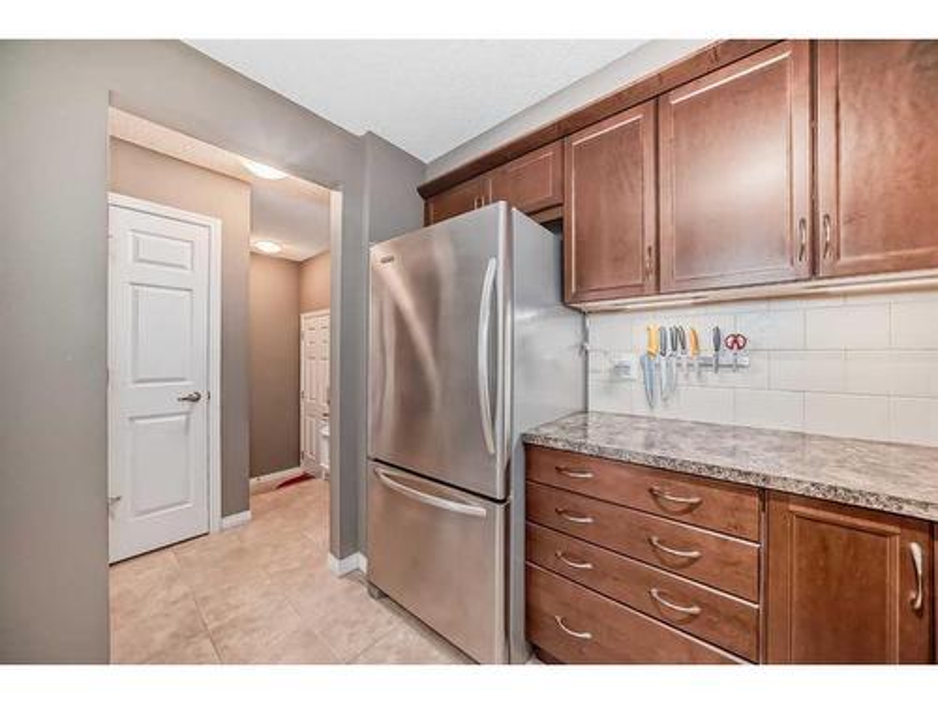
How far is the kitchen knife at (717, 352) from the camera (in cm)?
148.7
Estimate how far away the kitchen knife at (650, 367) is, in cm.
164.6
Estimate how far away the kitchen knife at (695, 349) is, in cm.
153.9
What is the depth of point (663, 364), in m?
1.63
